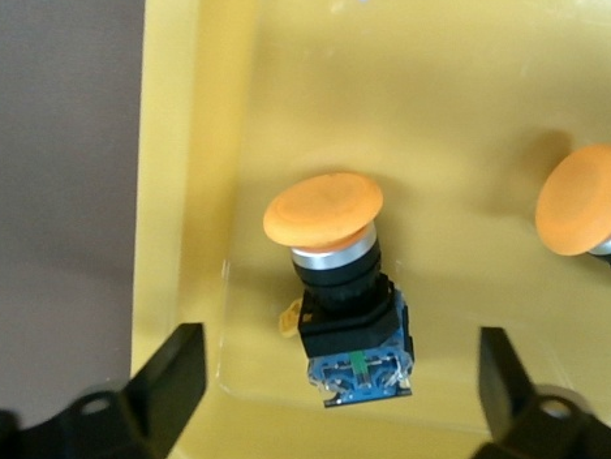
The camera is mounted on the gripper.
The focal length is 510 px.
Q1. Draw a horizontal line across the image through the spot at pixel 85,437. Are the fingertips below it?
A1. no

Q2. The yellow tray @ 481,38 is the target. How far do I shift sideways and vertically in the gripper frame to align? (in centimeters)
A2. right 4.4 centimeters, up 9.8 centimeters

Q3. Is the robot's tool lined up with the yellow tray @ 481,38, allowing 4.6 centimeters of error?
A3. no

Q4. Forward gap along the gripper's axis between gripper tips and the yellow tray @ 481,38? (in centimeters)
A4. 1.4 centimeters

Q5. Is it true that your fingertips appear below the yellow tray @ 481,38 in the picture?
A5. yes

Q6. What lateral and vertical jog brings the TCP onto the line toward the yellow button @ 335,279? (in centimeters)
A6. left 0.3 centimeters, up 2.1 centimeters

